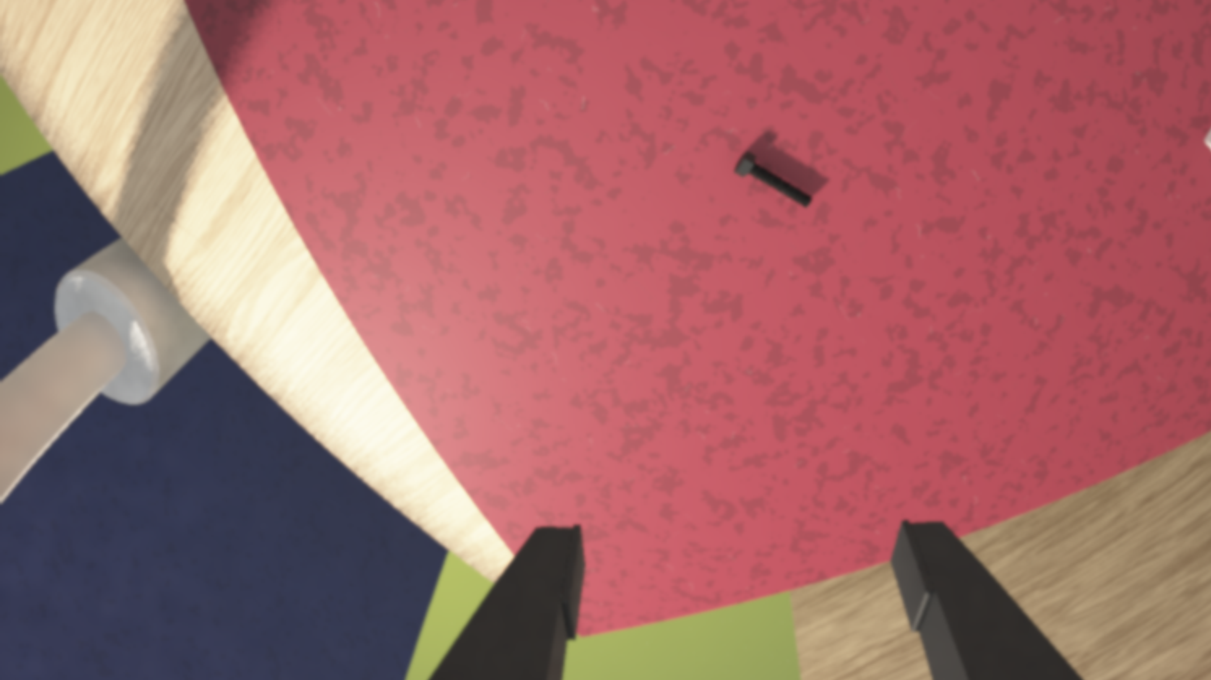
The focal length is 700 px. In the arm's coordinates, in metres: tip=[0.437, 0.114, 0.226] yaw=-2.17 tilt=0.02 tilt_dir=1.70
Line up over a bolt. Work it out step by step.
Bolt: at (770, 179)
Spot straight below the gripper: (709, 160)
Gap right in the image: about 0.025 m
Gap up in the image: about -0.005 m
Image right, in the arm's axes = (cos(yaw), sin(yaw)) = (cos(-2.17), sin(-2.17)) = (-0.564, -0.826)
Image up, in the arm's axes = (-sin(yaw), cos(yaw)) = (0.826, -0.564)
Move = gap right * image right + gap up * image up = 0.025 * (-0.564, -0.826) + (-0.005) * (0.826, -0.564) = (-0.018, -0.018) m
Target = tip + move = (0.437, 0.114) + (-0.018, -0.018) = (0.419, 0.096) m
Length of the move = sqrt((-0.018)^2 + (-0.018)^2) = 0.025 m
Lined up to begin with (within 0.02 m)? 0.025 >= 0.02, so no
